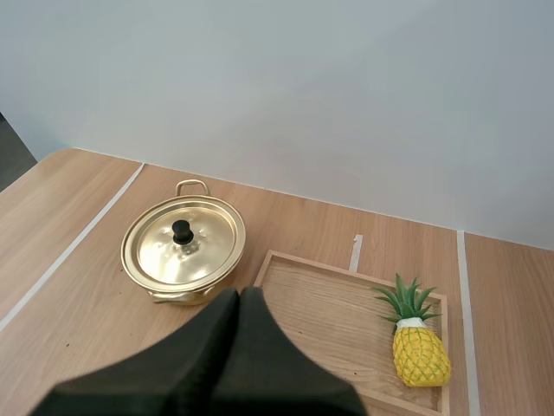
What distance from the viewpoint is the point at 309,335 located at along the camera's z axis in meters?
0.438

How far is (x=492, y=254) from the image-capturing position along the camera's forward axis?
0.535 metres

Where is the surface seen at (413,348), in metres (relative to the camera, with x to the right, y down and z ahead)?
(0.150, 0.154, 0.373)

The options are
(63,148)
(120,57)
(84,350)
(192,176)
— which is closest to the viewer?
(84,350)

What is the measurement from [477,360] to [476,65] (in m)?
0.362

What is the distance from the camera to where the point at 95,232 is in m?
0.565

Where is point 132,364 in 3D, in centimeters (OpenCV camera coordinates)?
(-2.7, 2.8, 6.2)

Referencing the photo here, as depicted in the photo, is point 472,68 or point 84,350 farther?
point 84,350

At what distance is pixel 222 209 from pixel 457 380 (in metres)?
0.382

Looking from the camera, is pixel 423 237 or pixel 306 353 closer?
pixel 306 353

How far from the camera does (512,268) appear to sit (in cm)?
51.7

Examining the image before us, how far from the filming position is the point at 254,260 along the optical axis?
1.736 feet

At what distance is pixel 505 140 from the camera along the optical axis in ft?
1.428

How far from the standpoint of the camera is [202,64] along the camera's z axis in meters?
0.484

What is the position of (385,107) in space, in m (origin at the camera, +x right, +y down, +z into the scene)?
(0.143, -0.140, 0.450)

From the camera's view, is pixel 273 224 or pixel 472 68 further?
pixel 273 224

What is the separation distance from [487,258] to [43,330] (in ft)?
2.169

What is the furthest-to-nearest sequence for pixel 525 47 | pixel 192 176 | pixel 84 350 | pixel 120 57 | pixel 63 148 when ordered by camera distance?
pixel 63 148, pixel 192 176, pixel 120 57, pixel 84 350, pixel 525 47

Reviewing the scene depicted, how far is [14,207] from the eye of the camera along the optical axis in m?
0.603

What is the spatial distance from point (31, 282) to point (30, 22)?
0.400 metres

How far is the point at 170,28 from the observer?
457mm

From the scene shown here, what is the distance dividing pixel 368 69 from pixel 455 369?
0.392m

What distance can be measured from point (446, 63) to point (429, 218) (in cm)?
26.7
